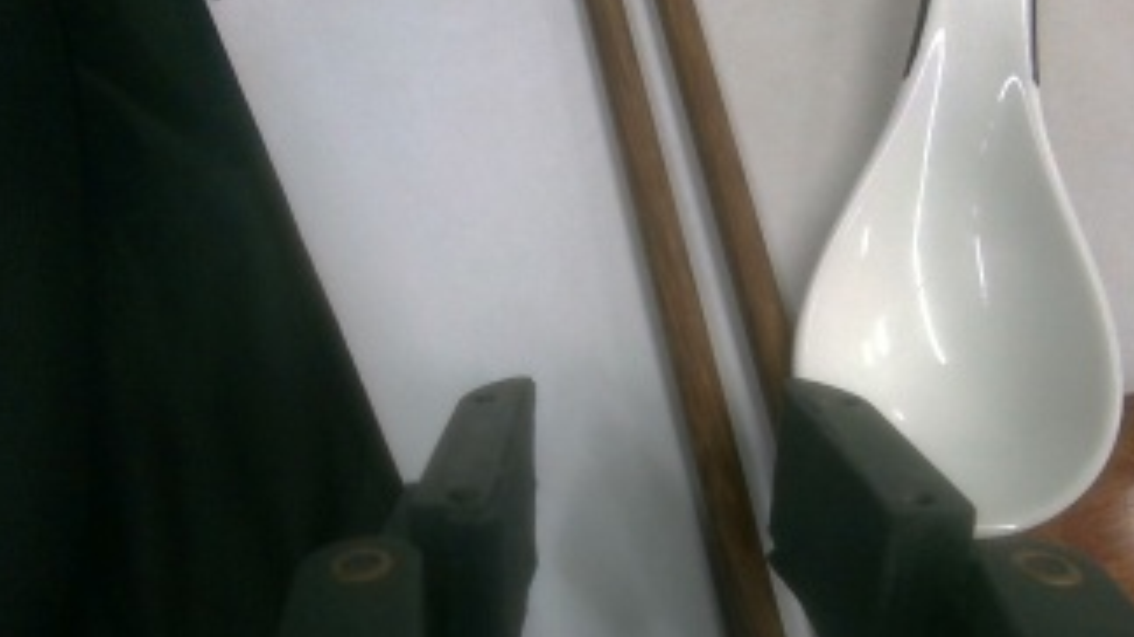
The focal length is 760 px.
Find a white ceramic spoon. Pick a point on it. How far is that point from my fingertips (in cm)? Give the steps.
Where the fingertips would meet: pixel (646, 444), depth ≈ 11.2 cm
White ceramic spoon: pixel (957, 323), depth ≈ 10.6 cm
Forward = object depth - fingertip depth = 10.6 - 11.2 = -0.6 cm
Right of the fingertips ≈ 4.3 cm
Down from the fingertips ≈ -1.7 cm
Total distance = √(forward² + right² + down²) = √((-0.6)² + 4.3² + (-1.7)²) = 4.7 cm
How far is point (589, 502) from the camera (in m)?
0.12
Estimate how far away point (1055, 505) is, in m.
0.10
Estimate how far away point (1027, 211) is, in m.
0.11
